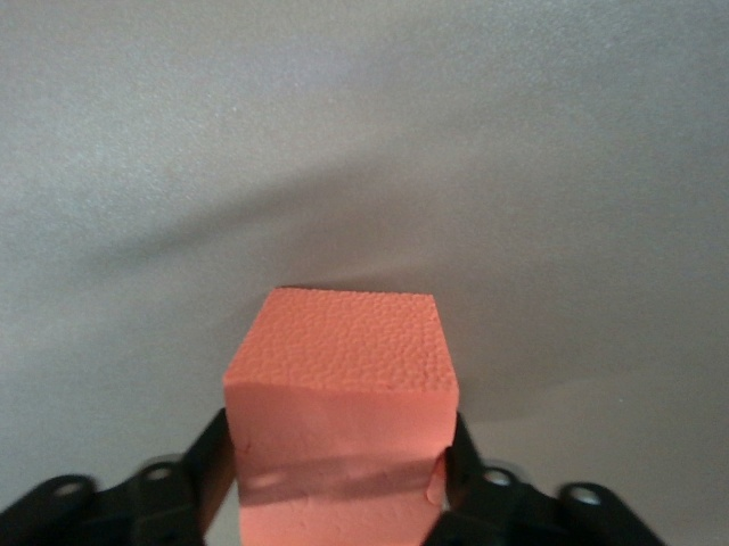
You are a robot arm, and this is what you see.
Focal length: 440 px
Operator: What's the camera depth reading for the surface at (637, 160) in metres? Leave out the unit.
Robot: 0.142
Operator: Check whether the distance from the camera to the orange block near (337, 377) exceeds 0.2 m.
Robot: no
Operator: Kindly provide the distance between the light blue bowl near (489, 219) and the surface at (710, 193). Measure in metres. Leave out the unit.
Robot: no light blue bowl in view
